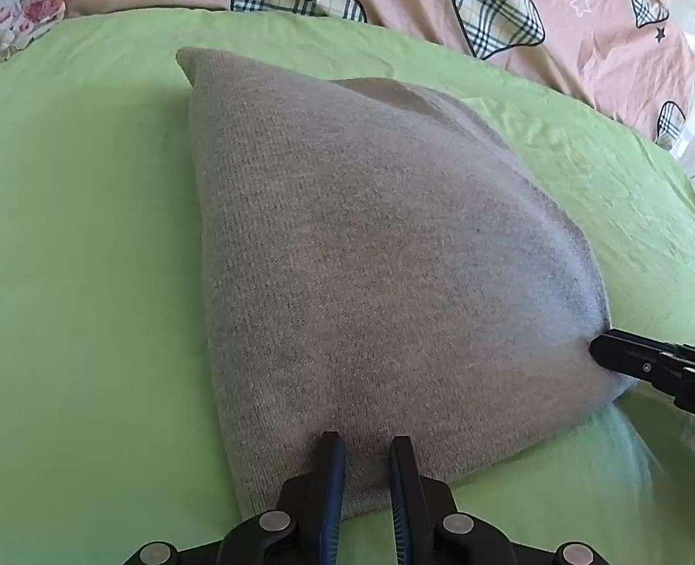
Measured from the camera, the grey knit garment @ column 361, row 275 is 13.9 cm away.
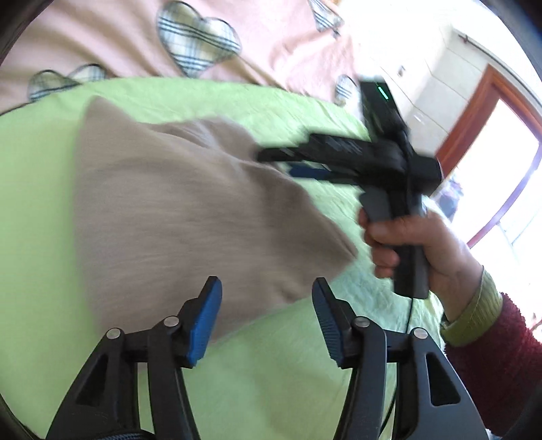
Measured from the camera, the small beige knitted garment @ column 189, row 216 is 17.6 cm away.
